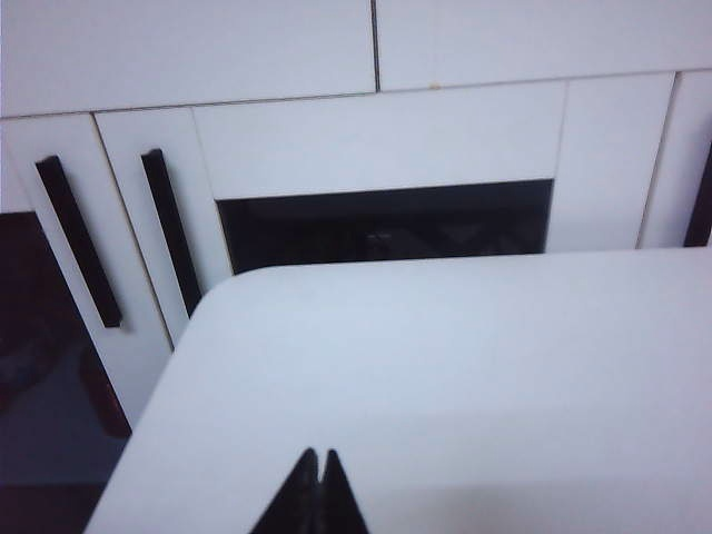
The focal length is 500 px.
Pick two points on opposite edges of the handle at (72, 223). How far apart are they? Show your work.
True span ≈ 14.7 cm
Edge pixels: (45, 158), (115, 326)
Span in pixels = √((115 - 45)² + (326 - 158)²) = 182 px
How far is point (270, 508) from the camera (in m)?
0.08
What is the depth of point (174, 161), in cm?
36.4
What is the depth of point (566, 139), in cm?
35.3
